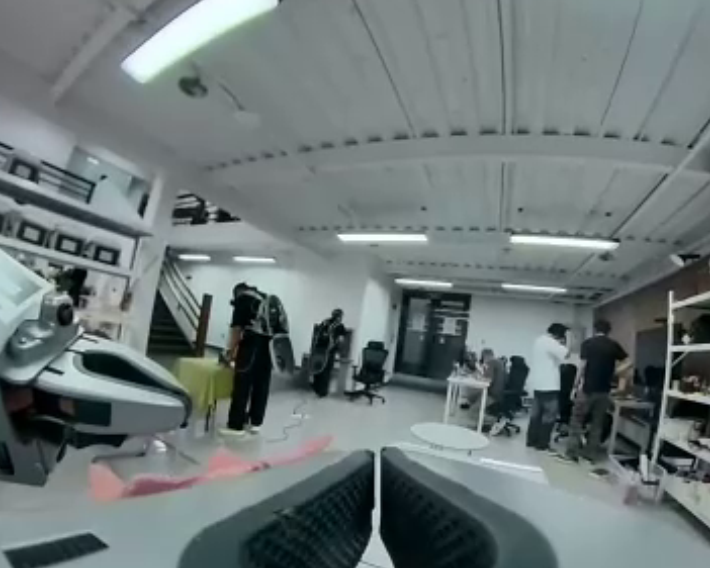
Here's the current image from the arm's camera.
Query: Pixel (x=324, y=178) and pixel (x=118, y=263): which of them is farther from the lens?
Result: pixel (x=324, y=178)
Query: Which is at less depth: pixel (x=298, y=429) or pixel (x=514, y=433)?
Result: pixel (x=298, y=429)
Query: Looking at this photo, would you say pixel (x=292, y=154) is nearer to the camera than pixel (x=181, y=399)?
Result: no
